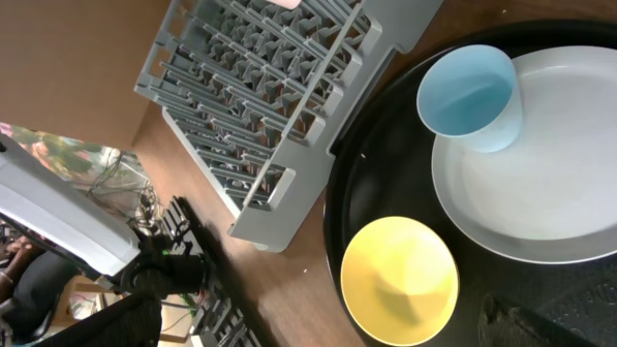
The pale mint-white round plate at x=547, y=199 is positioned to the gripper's right.
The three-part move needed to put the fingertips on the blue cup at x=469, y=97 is 14.1 cm right, 1.5 cm up and 25.1 cm forward.
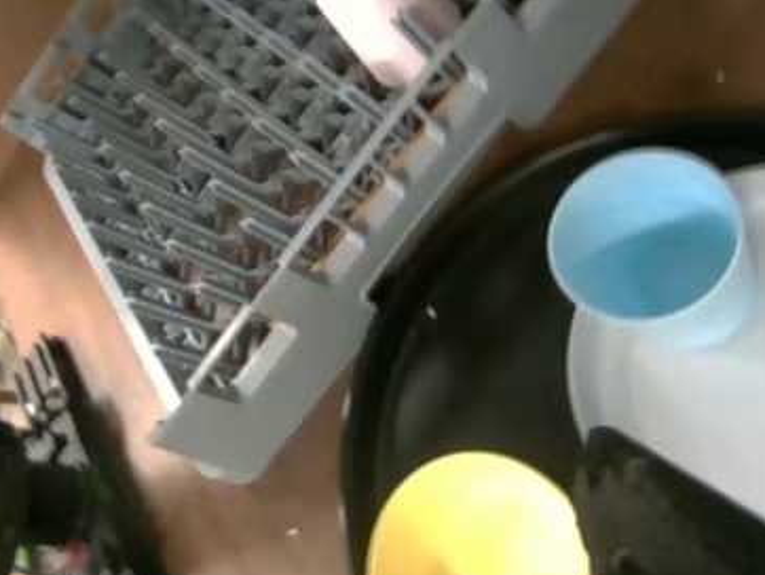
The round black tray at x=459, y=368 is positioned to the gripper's right.
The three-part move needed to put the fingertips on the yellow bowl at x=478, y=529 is 9.6 cm right, 23.7 cm down and 19.0 cm forward.
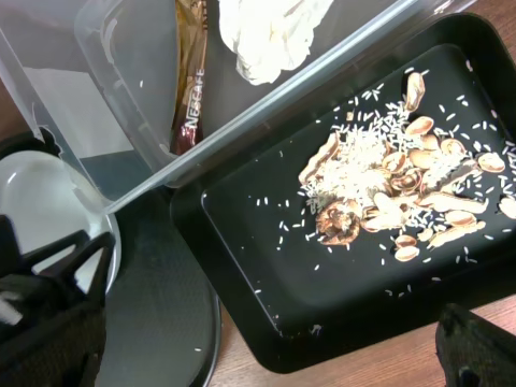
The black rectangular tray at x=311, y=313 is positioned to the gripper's right.
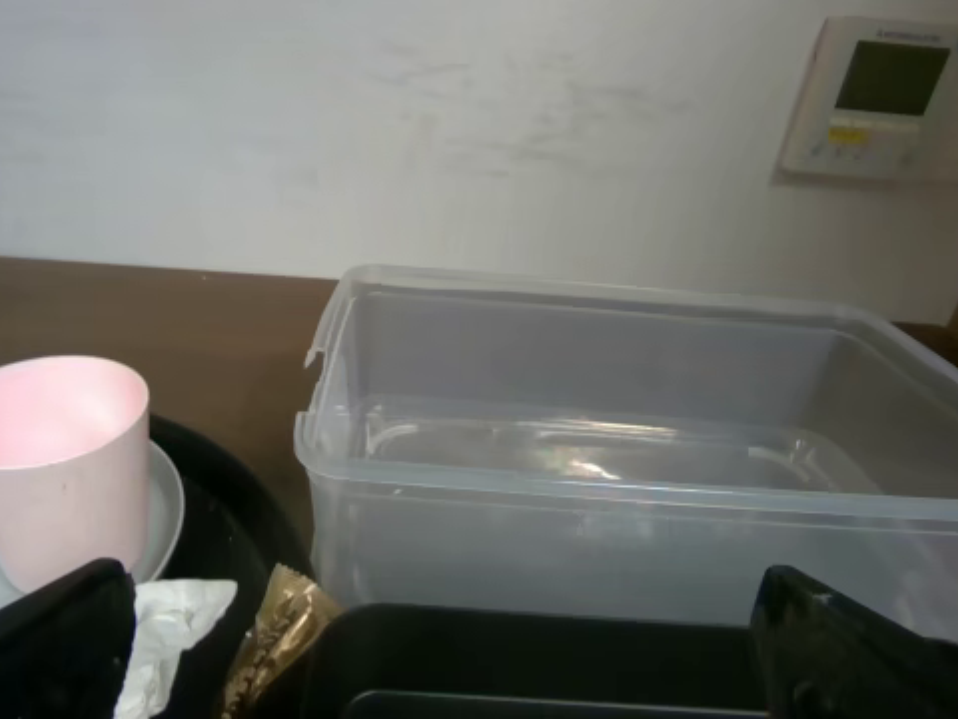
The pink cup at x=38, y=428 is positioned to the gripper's left.
